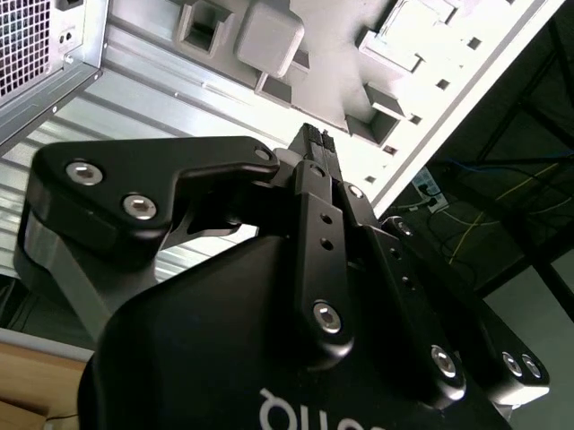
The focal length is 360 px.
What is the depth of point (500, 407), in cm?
9.1
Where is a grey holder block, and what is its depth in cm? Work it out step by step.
Pixel: (272, 31)
Edges: (243, 21), (298, 47)
Span in the image = sqrt((298 - 243)^2 + (47 - 21)^2) = 61 px
True span: about 2.9 cm
Distance = focal length * true span / span in the image = 360 * 2.9 / 61 = 17.1 cm
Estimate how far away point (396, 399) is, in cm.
7.1
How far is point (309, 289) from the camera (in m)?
0.074
